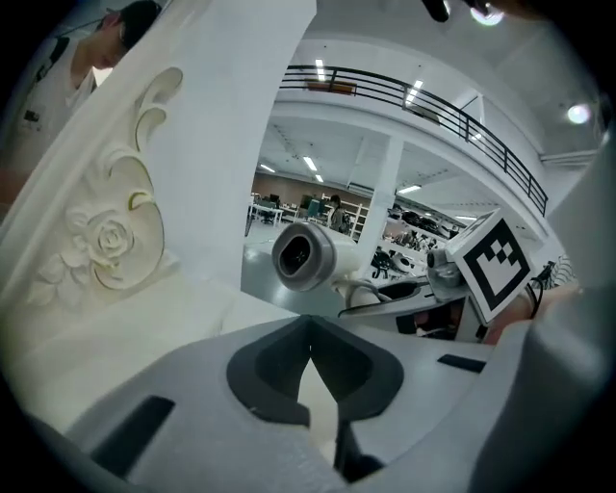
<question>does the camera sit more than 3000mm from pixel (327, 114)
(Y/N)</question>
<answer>N.</answer>
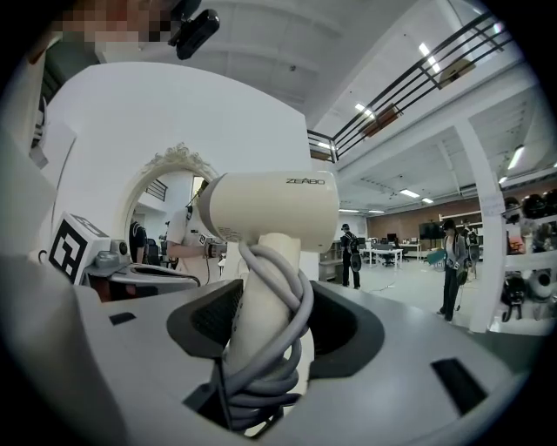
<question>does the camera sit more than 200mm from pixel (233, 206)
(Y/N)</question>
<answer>N.</answer>
